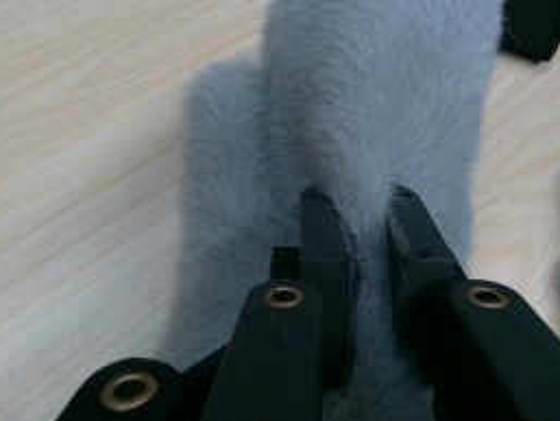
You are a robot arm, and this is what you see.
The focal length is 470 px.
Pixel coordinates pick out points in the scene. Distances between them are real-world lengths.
How far would I have to move to get from the spot at pixel (75, 155) to the spot at pixel (20, 14) in a straight line? Answer: About 3.4 inches.
Need depth of the spot at pixel (83, 140) from the camera. Answer: It's 8.0 inches away.
In terms of depth, which comes first from the camera: the spot at pixel (532, 68) or the spot at pixel (20, 14)? Answer: Should be the spot at pixel (20, 14).
